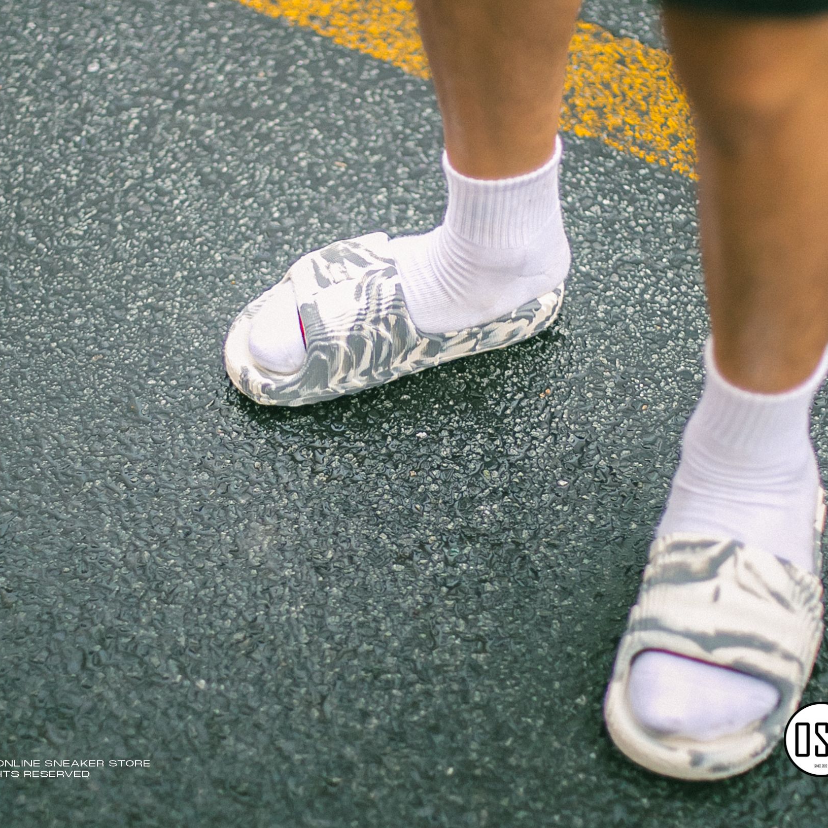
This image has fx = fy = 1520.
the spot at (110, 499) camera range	1129mm
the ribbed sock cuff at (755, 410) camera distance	927mm
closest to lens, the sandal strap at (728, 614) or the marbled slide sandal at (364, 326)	the sandal strap
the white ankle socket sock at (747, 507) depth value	987mm
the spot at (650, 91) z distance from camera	1389mm
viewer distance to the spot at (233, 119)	1377mm
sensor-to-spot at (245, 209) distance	1313mm
